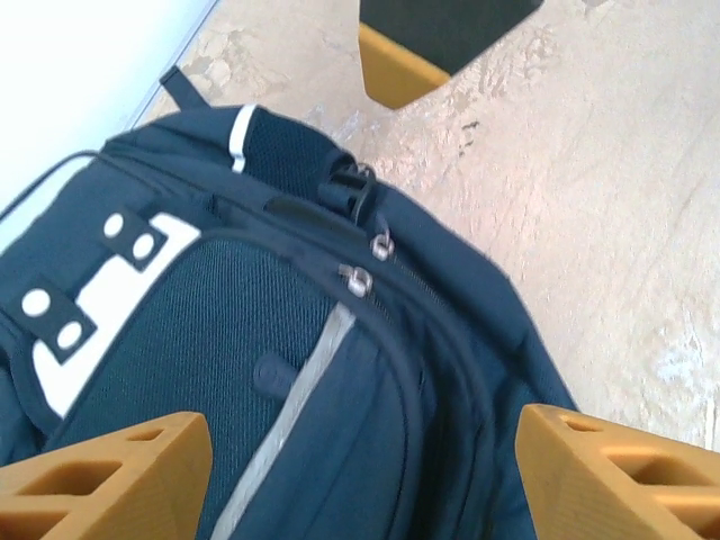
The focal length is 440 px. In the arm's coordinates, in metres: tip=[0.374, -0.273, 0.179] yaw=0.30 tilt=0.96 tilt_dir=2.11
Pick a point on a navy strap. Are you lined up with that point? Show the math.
Navy strap: pixel (186, 96)
Spot straight below the gripper: (455, 462)
Offset right in the image ~ -0.230 m
Offset up in the image ~ 0.332 m
Image right, in the arm's axes = (cos(yaw), sin(yaw)) = (cos(0.30), sin(0.30)) = (0.955, 0.296)
Image up, in the arm's axes = (-sin(yaw), cos(yaw)) = (-0.296, 0.955)
Move = offset right * image right + offset up * image up = -0.230 * (0.955, 0.296) + 0.332 * (-0.296, 0.955) = (-0.318, 0.249) m
Target = tip + move = (0.374, -0.273) + (-0.318, 0.249) = (0.056, -0.024) m
Distance to move = sqrt((-0.318)**2 + 0.249**2) = 0.404 m
Lined up (within 0.02 m)? 0.404 >= 0.02, so no
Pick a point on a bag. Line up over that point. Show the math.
Bag: pixel (228, 270)
Spot straight below the gripper: (455, 462)
Offset right in the image ~ -0.077 m
Offset up in the image ~ 0.072 m
Image right, in the arm's axes = (cos(yaw), sin(yaw)) = (cos(0.30), sin(0.30)) = (0.955, 0.296)
Image up, in the arm's axes = (-sin(yaw), cos(yaw)) = (-0.296, 0.955)
Move = offset right * image right + offset up * image up = -0.077 * (0.955, 0.296) + 0.072 * (-0.296, 0.955) = (-0.095, 0.046) m
Target = tip + move = (0.374, -0.273) + (-0.095, 0.046) = (0.279, -0.227) m
Distance to move = sqrt((-0.095)**2 + 0.046**2) = 0.106 m
Lined up before the move (within 0.02 m)? 0.106 >= 0.02, so no
